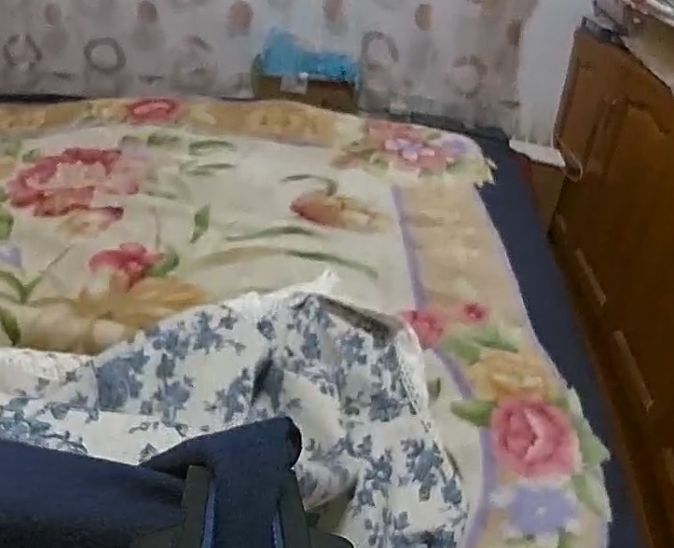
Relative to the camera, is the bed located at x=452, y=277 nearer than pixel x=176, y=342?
Nope.
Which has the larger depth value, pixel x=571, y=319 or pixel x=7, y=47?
Pixel x=7, y=47.
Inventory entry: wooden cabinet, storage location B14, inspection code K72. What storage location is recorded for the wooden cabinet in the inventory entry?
The recorded storage location is B14.
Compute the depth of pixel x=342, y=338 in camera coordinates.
Approx. 62.9 centimetres.
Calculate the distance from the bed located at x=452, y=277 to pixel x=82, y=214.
Approx. 57.3 centimetres.
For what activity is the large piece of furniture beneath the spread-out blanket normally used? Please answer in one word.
Sleeping
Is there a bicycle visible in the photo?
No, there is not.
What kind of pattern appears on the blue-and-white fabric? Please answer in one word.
Floral
